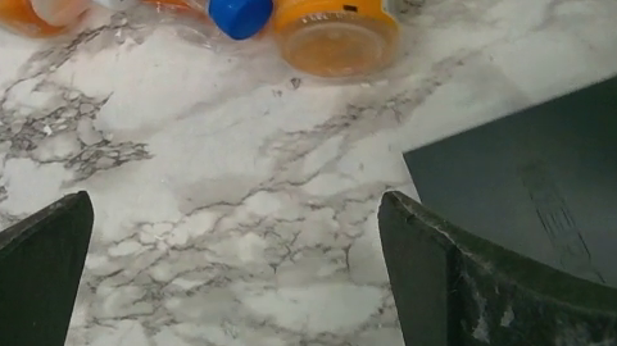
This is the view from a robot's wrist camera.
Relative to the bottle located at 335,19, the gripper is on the left.
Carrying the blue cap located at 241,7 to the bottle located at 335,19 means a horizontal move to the right in the frame.
